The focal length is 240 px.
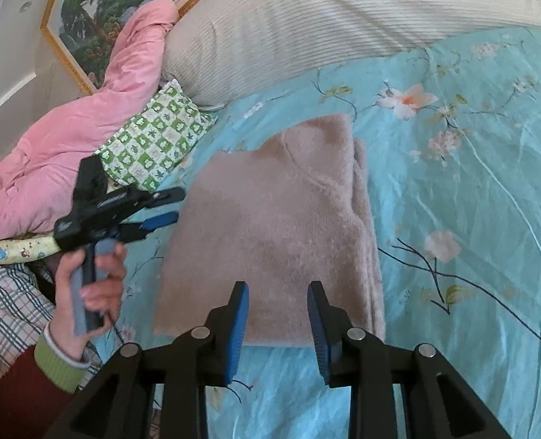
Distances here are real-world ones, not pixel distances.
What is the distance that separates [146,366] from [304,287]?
10.9 centimetres

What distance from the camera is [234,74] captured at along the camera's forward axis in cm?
57.4

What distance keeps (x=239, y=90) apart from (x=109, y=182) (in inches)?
17.65

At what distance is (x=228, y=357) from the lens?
7.1 centimetres

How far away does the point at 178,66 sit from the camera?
584mm

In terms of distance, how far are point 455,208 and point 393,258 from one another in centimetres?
7.0

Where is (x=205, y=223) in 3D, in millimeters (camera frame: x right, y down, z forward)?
(-65, 3, 238)

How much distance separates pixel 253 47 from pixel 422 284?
612mm

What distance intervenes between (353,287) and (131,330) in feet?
1.046

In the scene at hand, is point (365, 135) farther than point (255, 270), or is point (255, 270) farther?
point (365, 135)

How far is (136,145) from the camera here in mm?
537

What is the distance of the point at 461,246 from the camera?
0.134 metres

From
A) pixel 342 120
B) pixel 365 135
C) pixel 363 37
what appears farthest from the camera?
pixel 363 37

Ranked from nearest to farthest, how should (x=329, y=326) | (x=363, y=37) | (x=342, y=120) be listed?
(x=329, y=326), (x=342, y=120), (x=363, y=37)

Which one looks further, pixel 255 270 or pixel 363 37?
pixel 363 37

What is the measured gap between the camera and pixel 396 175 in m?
0.226

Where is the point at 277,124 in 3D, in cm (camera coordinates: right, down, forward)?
(1.2, -18.0, 43.5)

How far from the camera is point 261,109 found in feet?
1.692

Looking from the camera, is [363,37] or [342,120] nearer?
[342,120]

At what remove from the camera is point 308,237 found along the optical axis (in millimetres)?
166

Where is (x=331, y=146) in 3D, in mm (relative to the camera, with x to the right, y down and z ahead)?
(61, -74, 231)

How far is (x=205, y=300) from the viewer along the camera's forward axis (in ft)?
0.614

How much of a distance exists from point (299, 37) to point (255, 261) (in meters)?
0.532
